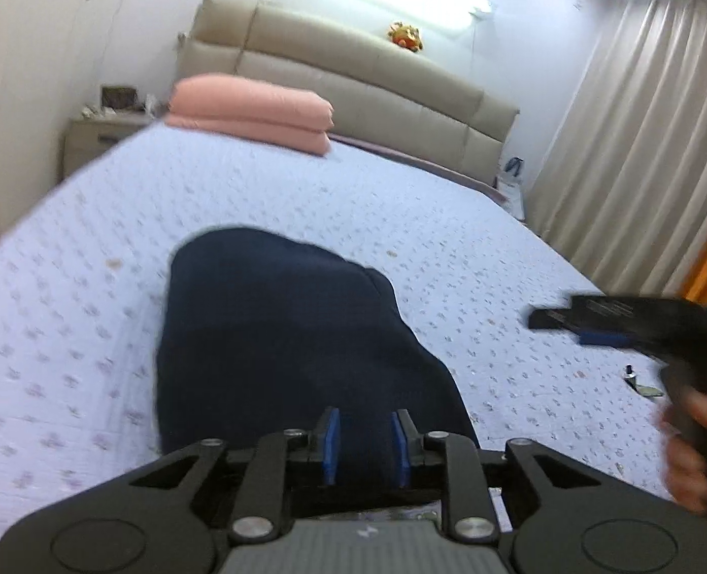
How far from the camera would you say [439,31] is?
1.837 metres

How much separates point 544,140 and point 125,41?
2.720 m

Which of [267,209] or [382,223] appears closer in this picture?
[267,209]

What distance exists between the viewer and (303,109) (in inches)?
50.29

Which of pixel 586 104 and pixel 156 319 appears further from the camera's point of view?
pixel 586 104

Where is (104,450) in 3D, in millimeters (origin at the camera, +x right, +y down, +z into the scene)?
(-181, 112, 211)

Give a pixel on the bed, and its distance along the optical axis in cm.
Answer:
(415,230), 91.3 cm

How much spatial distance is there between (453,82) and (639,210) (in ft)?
4.029

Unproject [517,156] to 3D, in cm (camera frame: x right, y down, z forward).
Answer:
(112.4, -92.9, 237.3)

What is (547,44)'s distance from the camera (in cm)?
190.9

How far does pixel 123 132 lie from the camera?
1450mm

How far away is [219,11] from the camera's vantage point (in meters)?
1.405

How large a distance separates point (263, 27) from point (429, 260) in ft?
5.101

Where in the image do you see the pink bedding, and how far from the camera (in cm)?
(253,108), 122.1 cm

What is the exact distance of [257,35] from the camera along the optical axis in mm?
1525

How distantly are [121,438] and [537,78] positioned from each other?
2754mm

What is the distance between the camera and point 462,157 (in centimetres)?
207.5

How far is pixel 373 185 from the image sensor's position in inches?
46.58

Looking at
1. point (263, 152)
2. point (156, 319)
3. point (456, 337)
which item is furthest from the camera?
point (263, 152)
